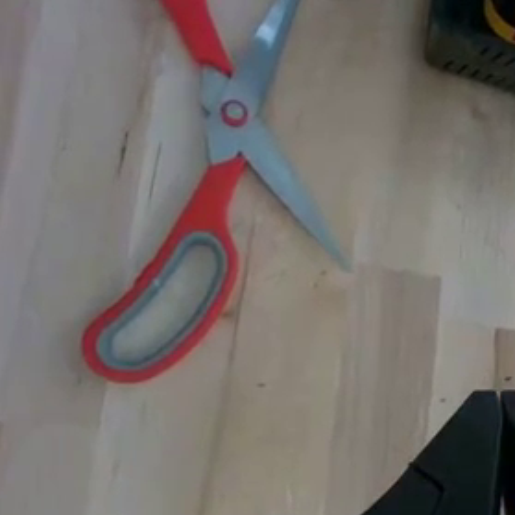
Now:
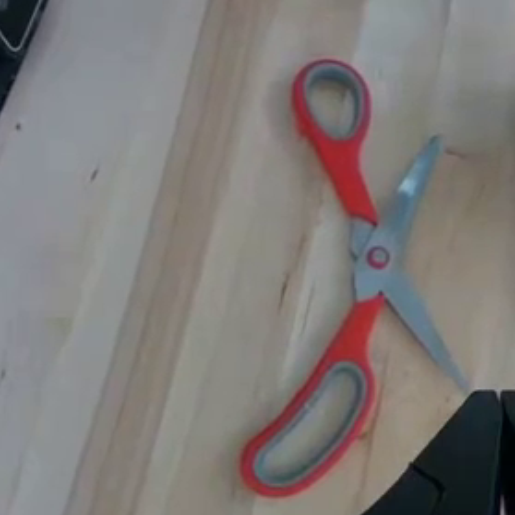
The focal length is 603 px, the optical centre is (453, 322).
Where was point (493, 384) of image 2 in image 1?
[375, 256]
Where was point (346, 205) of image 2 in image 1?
[193, 52]
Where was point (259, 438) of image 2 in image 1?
[103, 317]
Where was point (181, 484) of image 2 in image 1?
[14, 373]
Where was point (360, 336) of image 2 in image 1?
[218, 204]
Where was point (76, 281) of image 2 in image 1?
out of view
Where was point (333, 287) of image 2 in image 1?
[183, 146]
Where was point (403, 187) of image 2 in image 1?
[261, 31]
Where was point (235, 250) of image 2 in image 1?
[55, 103]
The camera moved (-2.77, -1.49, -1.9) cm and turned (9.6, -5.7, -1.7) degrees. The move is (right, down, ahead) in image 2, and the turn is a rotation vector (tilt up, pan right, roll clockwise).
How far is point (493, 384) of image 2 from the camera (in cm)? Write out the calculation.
In image 1: (375, 256)
Lens distortion: small
Corrected for the turn = (375, 256) rotated by (-9.6, 5.7, 1.7) degrees = (436, 356)
Disparity in x = 436 - 493 = -57 px
Pixels from centre = 436 - 453 = -17 px
Depth = (focal length * move right - pixels from centre * move ahead) / disparity = (603 * (-2.77) - (-17) * (-1.9)) / (-57) = (-1670.31 - 32.3) / (-57) = -1702.61 / (-57) = 29.9 cm
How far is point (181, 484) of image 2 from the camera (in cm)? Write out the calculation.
In image 1: (14, 373)
Lens distortion: too large to triangulate
Depth by eye: about 24.5 cm
